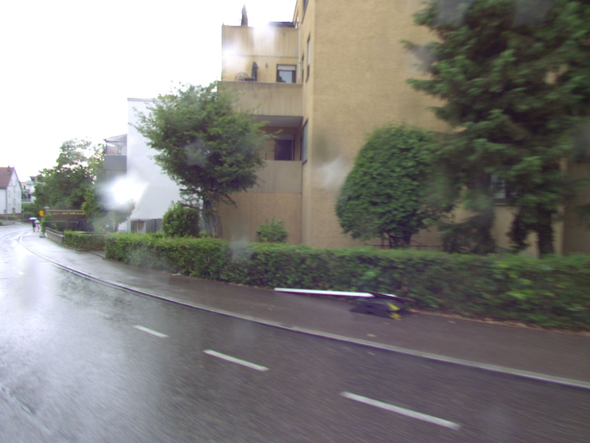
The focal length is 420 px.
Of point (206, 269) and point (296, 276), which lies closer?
point (296, 276)

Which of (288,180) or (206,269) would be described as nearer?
(206,269)

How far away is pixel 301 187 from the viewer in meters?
15.5

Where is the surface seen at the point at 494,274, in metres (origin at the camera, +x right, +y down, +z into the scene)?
(3.03, 0.78, 6.49)

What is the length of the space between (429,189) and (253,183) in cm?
536

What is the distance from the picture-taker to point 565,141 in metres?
6.31

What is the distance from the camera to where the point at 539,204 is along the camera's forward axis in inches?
303

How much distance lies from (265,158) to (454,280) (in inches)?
265

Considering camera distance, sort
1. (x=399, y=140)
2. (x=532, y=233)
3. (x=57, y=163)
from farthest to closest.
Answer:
(x=57, y=163)
(x=399, y=140)
(x=532, y=233)

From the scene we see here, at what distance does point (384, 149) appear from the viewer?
1015cm

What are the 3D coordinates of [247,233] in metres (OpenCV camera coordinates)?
(-1.77, 0.44, 15.41)

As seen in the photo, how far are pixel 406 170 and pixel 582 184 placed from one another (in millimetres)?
3754

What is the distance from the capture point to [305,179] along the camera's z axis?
1452 cm

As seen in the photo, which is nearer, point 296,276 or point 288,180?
point 296,276

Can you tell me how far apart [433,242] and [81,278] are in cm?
1100

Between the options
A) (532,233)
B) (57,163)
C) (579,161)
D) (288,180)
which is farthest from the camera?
(57,163)

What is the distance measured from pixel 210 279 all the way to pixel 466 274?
660cm

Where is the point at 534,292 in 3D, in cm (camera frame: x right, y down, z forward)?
(329, 95, 589)

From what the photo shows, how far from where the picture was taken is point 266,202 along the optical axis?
1542 cm

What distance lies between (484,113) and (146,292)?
10.9 metres

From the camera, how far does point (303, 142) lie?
1558 cm

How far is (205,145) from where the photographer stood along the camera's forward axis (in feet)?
36.4

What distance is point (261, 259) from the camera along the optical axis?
30.0 feet
